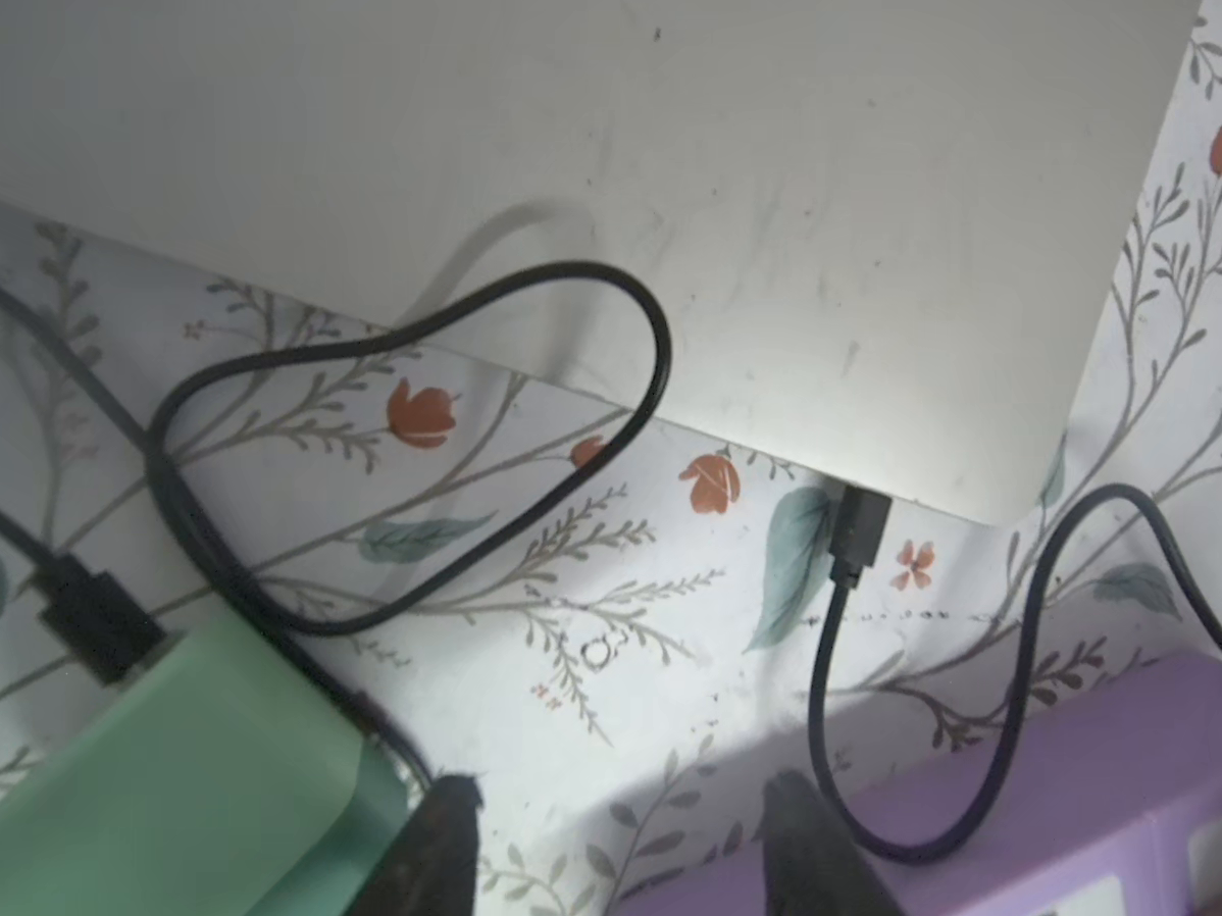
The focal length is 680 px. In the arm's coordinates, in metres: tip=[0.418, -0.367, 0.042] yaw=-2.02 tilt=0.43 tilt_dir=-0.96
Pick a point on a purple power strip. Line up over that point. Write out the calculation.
Purple power strip: at (1185, 740)
Where the gripper would land: (604, 703)
Gap right in the image ≈ 0.125 m
Gap up in the image ≈ -0.018 m
Image right, in the arm's axes = (cos(yaw), sin(yaw)) = (cos(-2.02), sin(-2.02)) = (-0.434, -0.901)
Image up, in the arm's axes = (-sin(yaw), cos(yaw)) = (0.901, -0.434)
Move = gap right · image right + gap up · image up = 0.125 · (-0.434, -0.901) + (-0.018) · (0.901, -0.434) = (-0.070, -0.105) m
New position = tip + move = (0.418, -0.367) + (-0.070, -0.105) = (0.348, -0.472) m
Distance to move = √((-0.070)² + (-0.105)²) = 0.126 m
Lined up before moving (within 0.02 m)? 0.126 ≥ 0.02, so no
